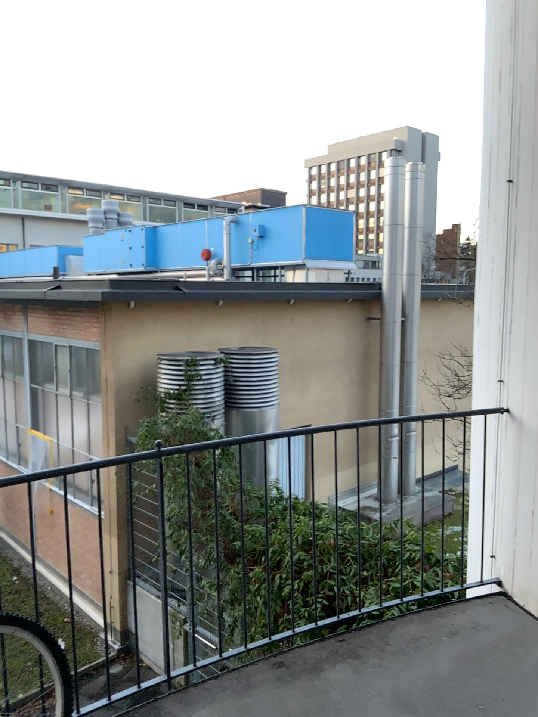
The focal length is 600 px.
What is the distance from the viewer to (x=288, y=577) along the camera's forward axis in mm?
2834

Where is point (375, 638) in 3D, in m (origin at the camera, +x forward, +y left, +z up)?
(2.83, -0.51, -1.36)

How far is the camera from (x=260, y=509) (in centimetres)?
272

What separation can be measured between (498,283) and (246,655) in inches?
90.7

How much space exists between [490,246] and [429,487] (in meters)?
1.39

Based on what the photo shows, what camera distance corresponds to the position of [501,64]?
3205mm

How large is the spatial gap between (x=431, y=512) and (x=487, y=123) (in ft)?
7.06

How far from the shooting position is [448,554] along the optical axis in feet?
10.5

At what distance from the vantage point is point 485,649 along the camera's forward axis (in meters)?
2.74

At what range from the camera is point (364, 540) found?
118 inches

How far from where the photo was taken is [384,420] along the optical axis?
296 cm

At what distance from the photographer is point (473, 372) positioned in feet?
11.6

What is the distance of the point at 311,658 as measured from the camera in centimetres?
270

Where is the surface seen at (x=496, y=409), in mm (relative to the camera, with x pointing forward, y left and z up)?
(3291, -1253, -320)

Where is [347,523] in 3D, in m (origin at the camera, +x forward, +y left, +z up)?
(2.95, -0.39, -0.85)
